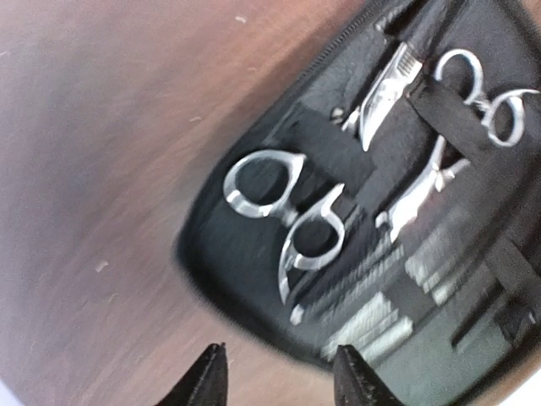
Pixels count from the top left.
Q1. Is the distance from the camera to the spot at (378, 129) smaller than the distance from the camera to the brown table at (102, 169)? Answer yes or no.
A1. yes

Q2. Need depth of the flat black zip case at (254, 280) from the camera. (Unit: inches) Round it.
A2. around 5 inches

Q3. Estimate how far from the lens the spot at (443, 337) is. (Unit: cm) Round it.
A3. around 13 centimeters

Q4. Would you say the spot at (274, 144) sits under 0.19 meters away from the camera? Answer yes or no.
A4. yes

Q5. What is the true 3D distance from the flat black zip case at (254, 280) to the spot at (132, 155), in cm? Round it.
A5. around 9 centimeters

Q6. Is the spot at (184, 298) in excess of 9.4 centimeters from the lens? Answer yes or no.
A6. yes

